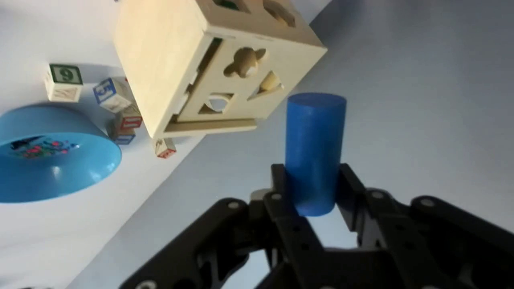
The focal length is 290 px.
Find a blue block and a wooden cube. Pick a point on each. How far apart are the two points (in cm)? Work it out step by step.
Blue block: at (315, 141), depth ~ 14.2 cm
Wooden cube: at (237, 85), depth ~ 29.9 cm
Gap in the image plane ~ 7.7 cm
Depth gap = 29.9 - 14.2 = 15.7 cm
Distance = sqrt(gap in the image plane**2 + depth gap**2) = sqrt(7.7**2 + 15.7**2) = 17.5 cm
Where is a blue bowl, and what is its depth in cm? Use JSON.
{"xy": [52, 118], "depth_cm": 35.4}
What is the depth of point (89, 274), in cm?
102.7
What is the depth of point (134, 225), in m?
0.840
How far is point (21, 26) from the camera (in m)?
0.285
